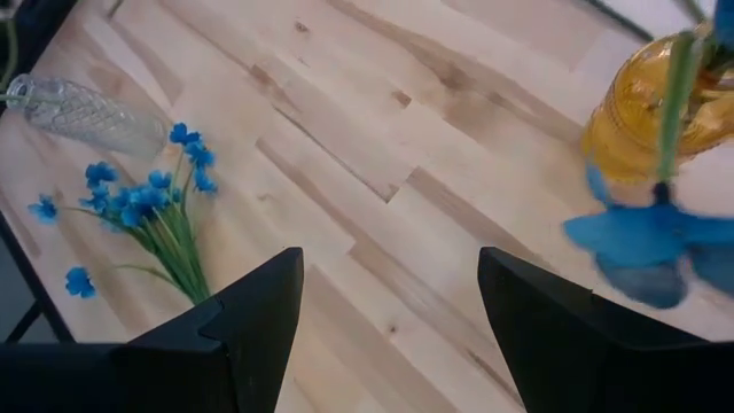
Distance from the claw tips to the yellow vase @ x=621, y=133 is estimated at 18.1 centimetres.
